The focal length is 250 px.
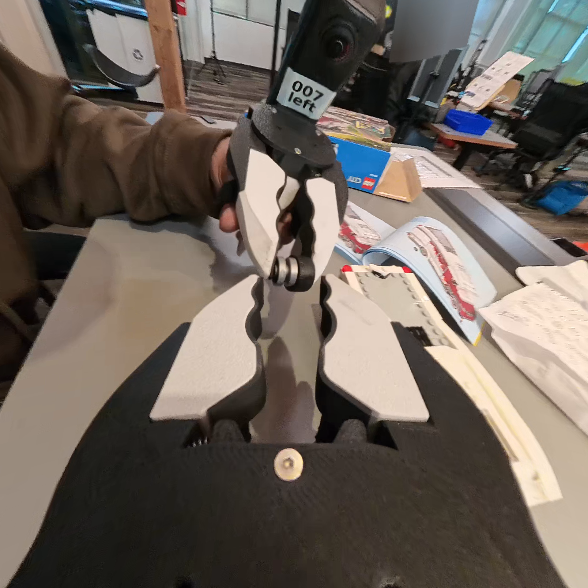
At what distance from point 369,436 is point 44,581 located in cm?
6.5

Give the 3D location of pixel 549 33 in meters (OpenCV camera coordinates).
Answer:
(4.968, -5.063, 4.790)

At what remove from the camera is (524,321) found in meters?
0.287

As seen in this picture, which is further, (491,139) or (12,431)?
(491,139)

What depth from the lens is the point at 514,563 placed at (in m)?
0.040

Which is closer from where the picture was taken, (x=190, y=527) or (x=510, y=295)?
(x=190, y=527)

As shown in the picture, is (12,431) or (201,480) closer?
(201,480)

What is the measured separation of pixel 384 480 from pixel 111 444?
0.060m

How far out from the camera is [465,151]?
2074 millimetres

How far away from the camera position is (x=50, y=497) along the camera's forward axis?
0.461ft

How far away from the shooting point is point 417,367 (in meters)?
0.075

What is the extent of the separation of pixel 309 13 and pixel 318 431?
269 millimetres

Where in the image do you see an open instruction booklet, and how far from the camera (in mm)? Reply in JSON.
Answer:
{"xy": [445, 254], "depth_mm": 310}

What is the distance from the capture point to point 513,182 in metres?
3.544

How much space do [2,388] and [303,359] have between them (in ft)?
0.780

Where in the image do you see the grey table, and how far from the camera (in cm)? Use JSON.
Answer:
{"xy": [127, 302], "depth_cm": 23.1}

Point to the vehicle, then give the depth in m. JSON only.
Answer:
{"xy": [407, 305], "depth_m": 0.188}

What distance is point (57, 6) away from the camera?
2.737 meters

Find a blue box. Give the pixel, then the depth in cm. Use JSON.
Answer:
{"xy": [359, 165], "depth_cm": 44.2}

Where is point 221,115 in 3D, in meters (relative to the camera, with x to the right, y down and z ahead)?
(-0.967, -2.396, 3.307)

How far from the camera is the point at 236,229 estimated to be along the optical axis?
0.615 ft
